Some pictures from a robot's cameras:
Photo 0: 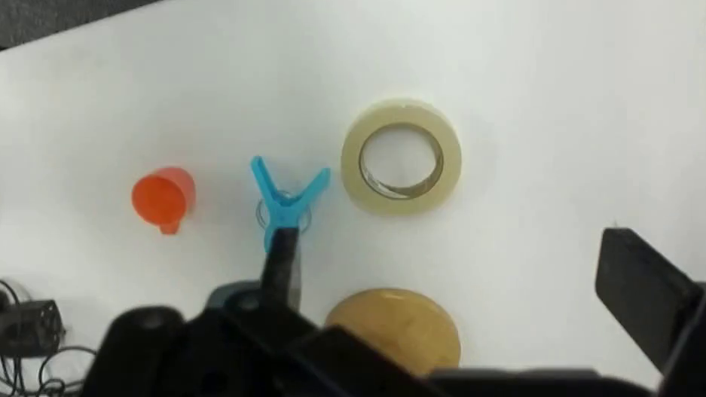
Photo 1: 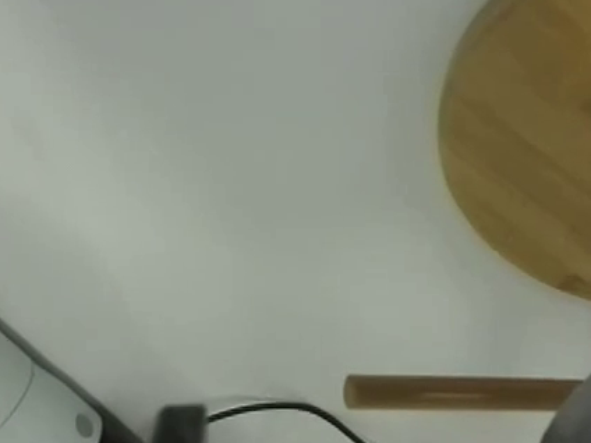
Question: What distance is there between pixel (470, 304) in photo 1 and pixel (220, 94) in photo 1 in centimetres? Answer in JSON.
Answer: {"estimate_cm": 14.3}

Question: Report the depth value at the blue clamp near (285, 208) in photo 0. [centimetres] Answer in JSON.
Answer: {"estimate_cm": 56.6}

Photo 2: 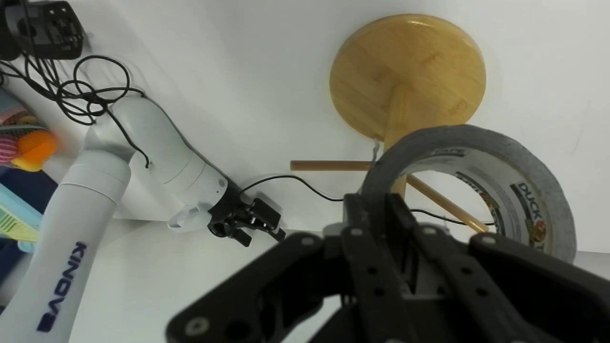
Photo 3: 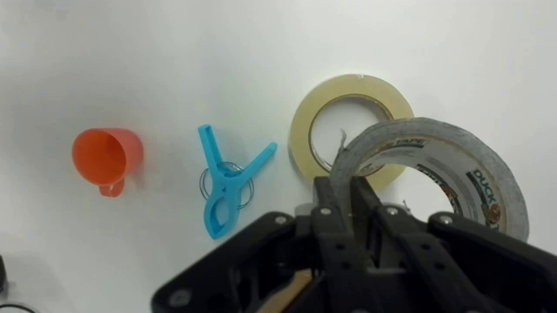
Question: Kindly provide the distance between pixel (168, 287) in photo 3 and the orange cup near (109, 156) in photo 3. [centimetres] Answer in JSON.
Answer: {"estimate_cm": 28.7}

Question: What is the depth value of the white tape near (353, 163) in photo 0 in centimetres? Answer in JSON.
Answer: {"estimate_cm": 54.1}

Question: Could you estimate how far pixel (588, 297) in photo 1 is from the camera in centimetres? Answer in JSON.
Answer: {"estimate_cm": 40.0}

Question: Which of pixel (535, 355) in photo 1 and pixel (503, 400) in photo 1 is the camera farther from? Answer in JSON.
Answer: {"estimate": "pixel (535, 355) in photo 1"}

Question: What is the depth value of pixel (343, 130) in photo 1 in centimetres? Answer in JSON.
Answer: {"estimate_cm": 40.4}

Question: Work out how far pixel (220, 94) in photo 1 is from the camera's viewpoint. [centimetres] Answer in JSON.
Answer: {"estimate_cm": 40.8}

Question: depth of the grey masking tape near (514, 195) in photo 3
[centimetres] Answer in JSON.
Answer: {"estimate_cm": 15.4}

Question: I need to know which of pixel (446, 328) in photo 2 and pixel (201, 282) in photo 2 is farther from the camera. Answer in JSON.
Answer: {"estimate": "pixel (201, 282) in photo 2"}

